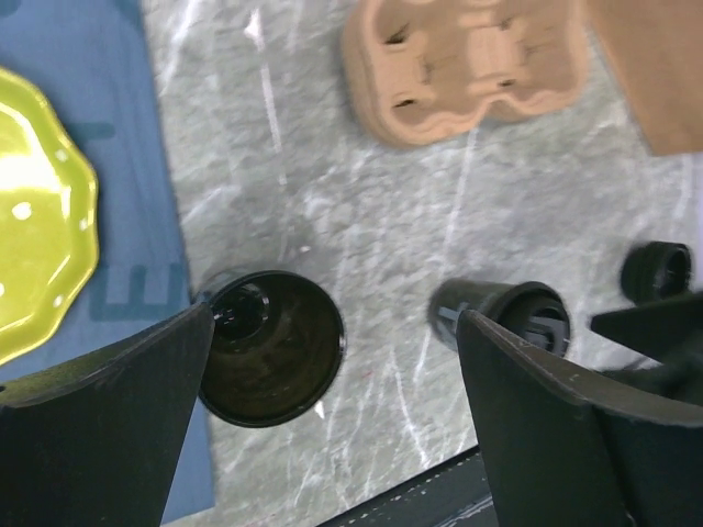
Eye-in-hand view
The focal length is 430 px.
The gap from the gripper tips to the black cup at x=528, y=307 is around 21.7cm.
